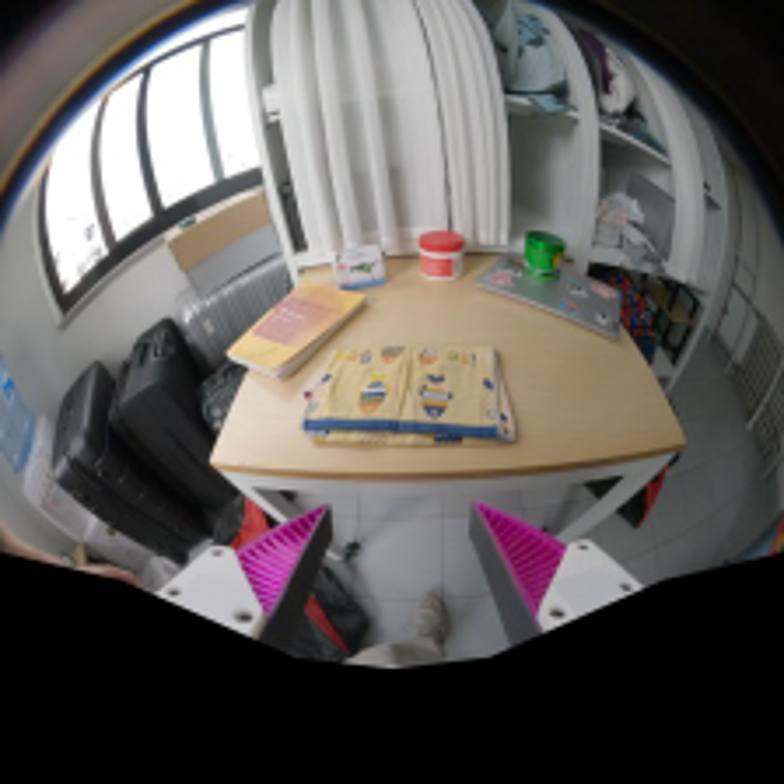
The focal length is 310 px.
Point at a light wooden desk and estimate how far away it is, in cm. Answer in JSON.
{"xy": [579, 414], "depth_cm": 35.8}
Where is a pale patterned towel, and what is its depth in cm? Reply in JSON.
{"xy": [411, 393], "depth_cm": 40.8}
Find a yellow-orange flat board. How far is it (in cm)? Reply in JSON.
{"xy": [295, 327], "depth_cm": 52.2}
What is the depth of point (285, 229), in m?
0.651
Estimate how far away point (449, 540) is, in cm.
91.4
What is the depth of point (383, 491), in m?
0.372
